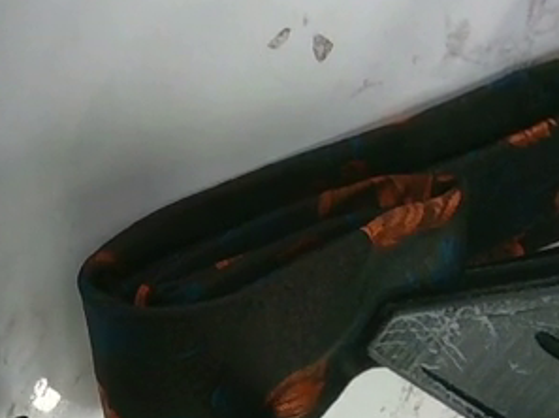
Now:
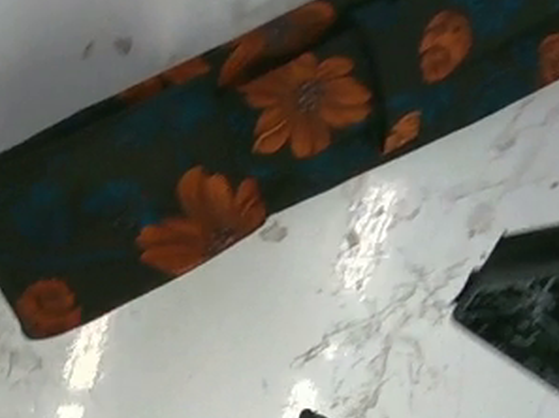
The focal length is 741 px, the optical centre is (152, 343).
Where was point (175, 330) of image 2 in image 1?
out of view
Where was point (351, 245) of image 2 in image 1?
hidden
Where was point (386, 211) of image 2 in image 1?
hidden
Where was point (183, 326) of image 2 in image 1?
out of view
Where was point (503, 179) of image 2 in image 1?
out of view
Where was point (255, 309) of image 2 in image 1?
out of view
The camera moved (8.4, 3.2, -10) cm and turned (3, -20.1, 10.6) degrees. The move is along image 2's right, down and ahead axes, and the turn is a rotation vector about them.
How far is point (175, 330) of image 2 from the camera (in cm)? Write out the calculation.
Match in image 1: out of view, so can't triangulate
Depth by eye ≈ 27.8 cm
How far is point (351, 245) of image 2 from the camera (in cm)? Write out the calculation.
Match in image 1: hidden, so can't triangulate
Depth by eye ≈ 28.7 cm
